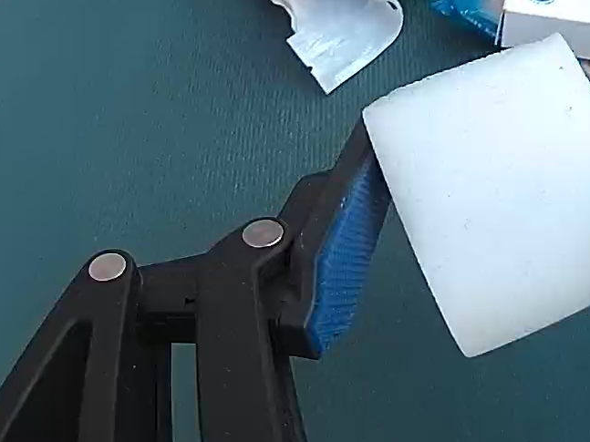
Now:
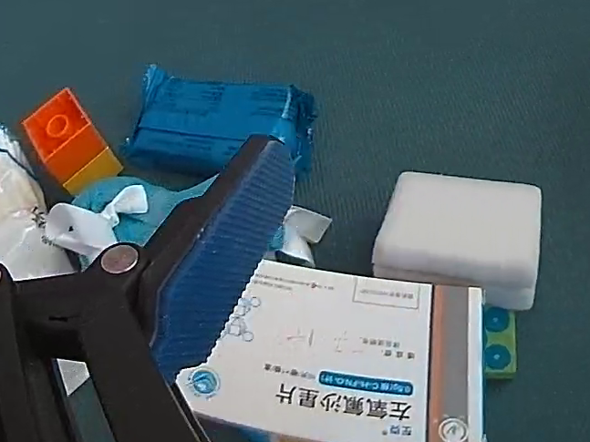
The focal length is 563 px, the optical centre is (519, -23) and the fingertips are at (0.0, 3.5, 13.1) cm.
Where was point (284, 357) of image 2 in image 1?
out of view
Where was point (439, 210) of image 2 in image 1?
out of view
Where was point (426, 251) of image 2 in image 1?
out of view
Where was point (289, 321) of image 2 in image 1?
out of view
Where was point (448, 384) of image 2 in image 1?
out of view
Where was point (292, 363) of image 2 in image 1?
out of view
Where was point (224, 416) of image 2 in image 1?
[564, 16]
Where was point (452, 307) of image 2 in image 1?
out of view
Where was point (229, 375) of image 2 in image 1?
out of view
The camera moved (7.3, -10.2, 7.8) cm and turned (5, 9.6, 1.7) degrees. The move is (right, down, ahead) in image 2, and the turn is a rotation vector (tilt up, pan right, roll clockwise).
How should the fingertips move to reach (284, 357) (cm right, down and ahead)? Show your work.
In image 1: out of view, so can't triangulate
Estimated depth ≈ 13.5 cm
Right of the camera ≈ -7.4 cm
Down from the camera ≈ 11.9 cm
From the fingertips = (right, down, depth) − fingertips = (-7.4, 11.9, 13.5) − (0.0, 3.5, 13.1) = (-7.4, 8.4, 0.4) cm
Between the fingers? no
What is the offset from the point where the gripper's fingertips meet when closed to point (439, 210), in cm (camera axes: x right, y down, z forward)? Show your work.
In image 1: out of view, so can't triangulate
Estimated depth ≈ 19.7 cm
Right of the camera ≈ -3.0 cm
Down from the camera ≈ 8.8 cm
From the fingertips = (right, down, depth) − fingertips = (-3.0, 8.8, 19.7) − (0.0, 3.5, 13.1) = (-3.0, 5.3, 6.6) cm
Between the fingers? no
